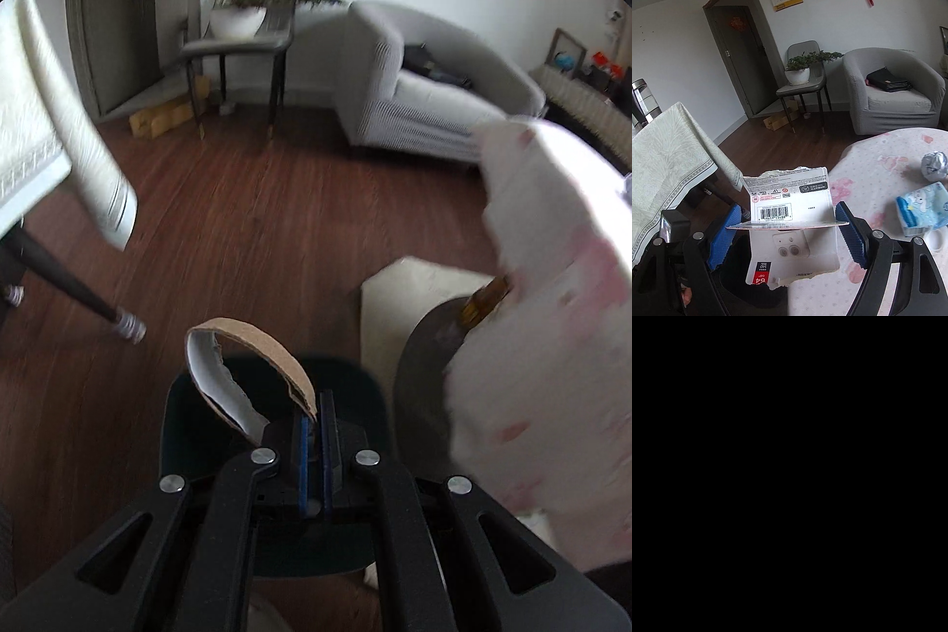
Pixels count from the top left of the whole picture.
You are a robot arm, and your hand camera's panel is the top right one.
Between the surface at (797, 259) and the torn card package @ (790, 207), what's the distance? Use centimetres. 4.7 centimetres
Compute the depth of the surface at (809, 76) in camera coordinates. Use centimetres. 126.3 centimetres
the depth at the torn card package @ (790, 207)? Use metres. 0.126 metres
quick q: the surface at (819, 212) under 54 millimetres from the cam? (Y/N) N
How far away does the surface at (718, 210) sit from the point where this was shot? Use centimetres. 96.7 centimetres
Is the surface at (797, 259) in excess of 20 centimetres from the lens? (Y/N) N
